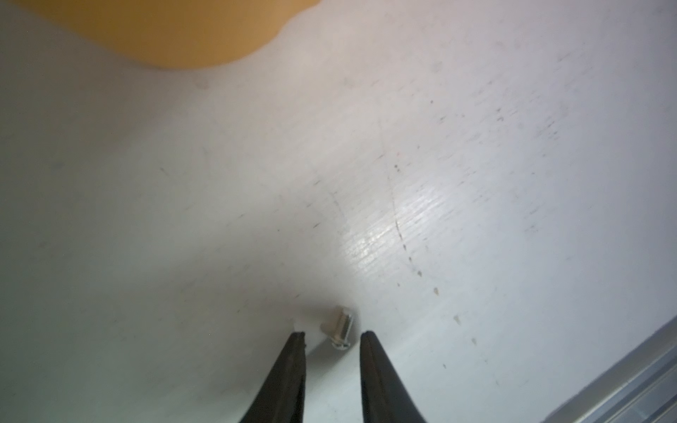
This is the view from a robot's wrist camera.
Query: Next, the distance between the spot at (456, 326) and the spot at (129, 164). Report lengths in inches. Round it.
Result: 6 inches
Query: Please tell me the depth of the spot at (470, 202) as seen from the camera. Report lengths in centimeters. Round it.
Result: 10 centimeters
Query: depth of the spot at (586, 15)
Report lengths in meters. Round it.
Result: 0.10 meters
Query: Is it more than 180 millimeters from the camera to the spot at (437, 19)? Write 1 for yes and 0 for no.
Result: 0
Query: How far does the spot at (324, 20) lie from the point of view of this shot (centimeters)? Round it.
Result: 8 centimeters
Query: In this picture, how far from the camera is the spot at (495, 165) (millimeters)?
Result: 100 millimeters
